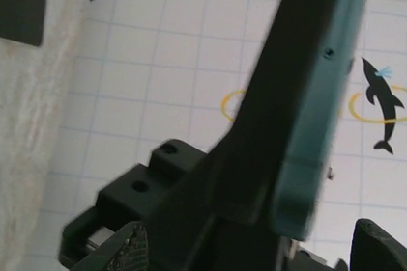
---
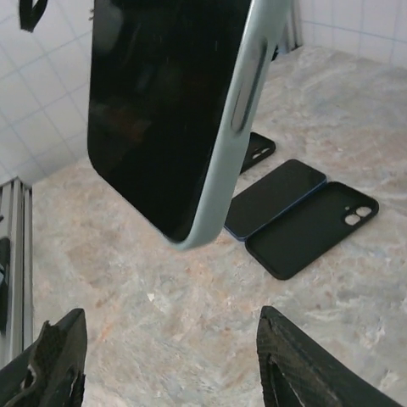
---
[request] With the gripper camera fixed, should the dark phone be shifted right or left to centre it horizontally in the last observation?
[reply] Left
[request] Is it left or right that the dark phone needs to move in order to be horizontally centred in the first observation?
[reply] Right
